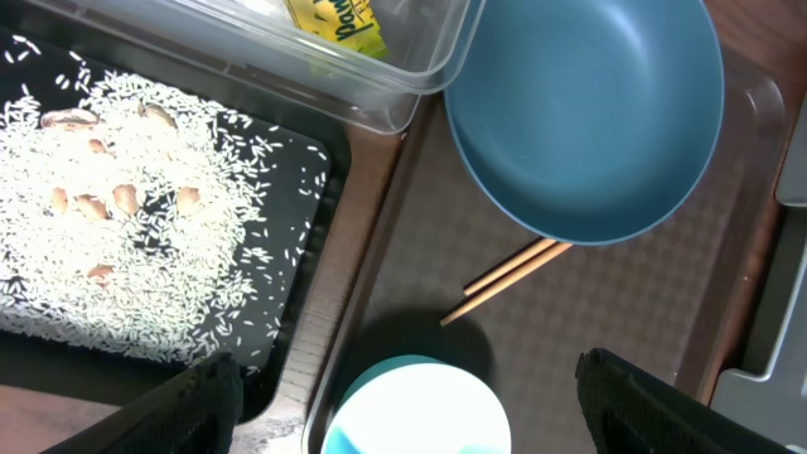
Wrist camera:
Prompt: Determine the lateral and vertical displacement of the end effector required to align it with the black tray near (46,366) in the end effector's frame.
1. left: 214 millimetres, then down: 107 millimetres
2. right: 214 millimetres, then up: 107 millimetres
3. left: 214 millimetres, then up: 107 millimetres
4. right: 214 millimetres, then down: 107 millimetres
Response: 1. left: 214 millimetres, then down: 107 millimetres

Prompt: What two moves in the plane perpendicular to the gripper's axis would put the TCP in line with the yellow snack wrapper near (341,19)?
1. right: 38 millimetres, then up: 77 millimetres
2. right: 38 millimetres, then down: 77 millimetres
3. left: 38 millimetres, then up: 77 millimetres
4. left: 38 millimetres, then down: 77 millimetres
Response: 3. left: 38 millimetres, then up: 77 millimetres

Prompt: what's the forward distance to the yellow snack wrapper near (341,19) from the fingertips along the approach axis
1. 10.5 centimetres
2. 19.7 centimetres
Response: 2. 19.7 centimetres

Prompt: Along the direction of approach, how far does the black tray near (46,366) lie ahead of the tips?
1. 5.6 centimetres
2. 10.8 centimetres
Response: 2. 10.8 centimetres

